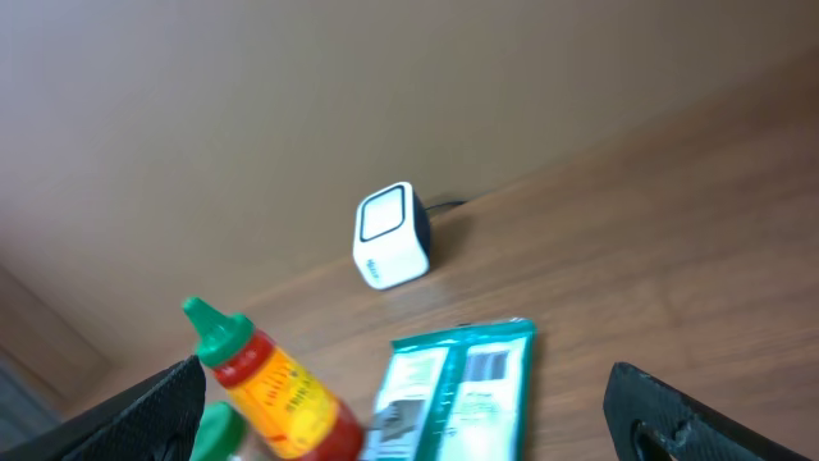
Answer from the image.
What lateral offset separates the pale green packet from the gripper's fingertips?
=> Right: 35 mm.
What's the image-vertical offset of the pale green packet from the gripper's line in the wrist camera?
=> Down: 172 mm.
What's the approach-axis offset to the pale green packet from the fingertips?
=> 161 mm.
